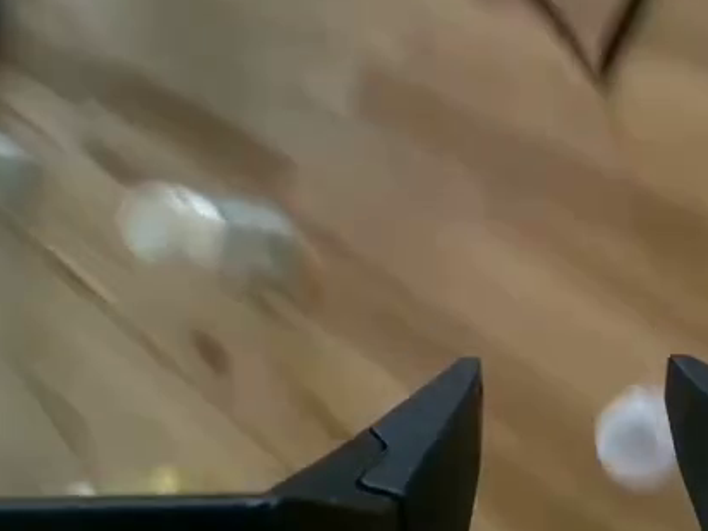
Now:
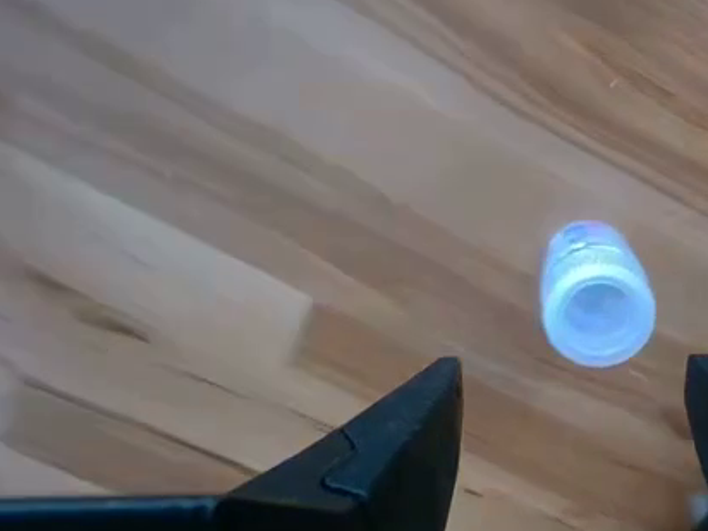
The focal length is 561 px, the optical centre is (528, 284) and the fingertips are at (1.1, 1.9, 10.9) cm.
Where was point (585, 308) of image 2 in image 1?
[631, 443]
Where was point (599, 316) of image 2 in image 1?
[640, 449]
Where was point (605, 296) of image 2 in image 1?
[645, 438]
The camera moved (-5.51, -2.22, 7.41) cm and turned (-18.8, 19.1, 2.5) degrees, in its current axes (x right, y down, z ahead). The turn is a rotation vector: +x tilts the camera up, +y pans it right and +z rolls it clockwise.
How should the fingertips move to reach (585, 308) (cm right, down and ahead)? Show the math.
In image 1: (631, 443)
Lens distortion: small
With the camera's turn undone = (631, 443) rotated by (18.8, -19.1, -2.5) degrees = (443, 253)
Parallax in x = 443 − 585 = -142 px
Pixels from centre = 443 − 528 = -85 px
Depth = (focal length × move right − pixels from centre × move ahead) ÷ parallax = (561 × (-5.51) − (-85) × 7.41) ÷ (-142) = (-3091.11 − (-629.85)) ÷ (-142) = -2461.26 ÷ (-142) = 17.3 cm
Right of the camera = (x − centre x) × depth ÷ focal length = (585 − 528) × 17.3 ÷ 561 = 1.8 cm
Down from the camera = (y − centre y) × depth ÷ focal length = (308 − 284) × 17.3 ÷ 561 = 0.7 cm
Offset = (right, down, depth) − fingertips = (1.8, 0.7, 17.3) − (1.1, 1.9, 10.9) = (0.7, -1.2, 6.4) cm
If I closed now, would that point be between the fingertips? no
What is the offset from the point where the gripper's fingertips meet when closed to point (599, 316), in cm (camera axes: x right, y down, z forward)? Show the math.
In image 1: (640, 449)
Lens distortion: small
With the camera's turn undone = (640, 449) rotated by (18.8, -19.1, -2.5) degrees = (452, 257)
Parallax in x = 452 − 599 = -147 px
Pixels from centre = 452 − 528 = -76 px
Depth = (focal length × move right − pixels from centre × move ahead) ÷ parallax = (561 × (-5.51) − (-76) × 7.41) ÷ (-147) = (-3091.11 − (-563.16)) ÷ (-147) = -2527.95 ÷ (-147) = 17.2 cm
Right of the camera = (x − centre x) × depth ÷ focal length = (599 − 528) × 17.2 ÷ 561 = 2.2 cm
Down from the camera = (y − centre y) × depth ÷ focal length = (316 − 284) × 17.2 ÷ 561 = 1.0 cm
Offset = (right, down, depth) − fingertips = (2.2, 1.0, 17.2) − (1.1, 1.9, 10.9) = (1.1, -0.9, 6.3) cm
If I closed now, would that point be between the fingertips? no
